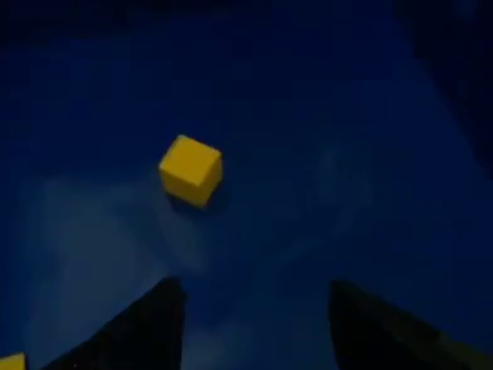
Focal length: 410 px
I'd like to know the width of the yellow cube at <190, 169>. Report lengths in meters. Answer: roughly 0.042 m
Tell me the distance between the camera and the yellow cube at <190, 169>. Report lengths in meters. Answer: roughly 0.256 m
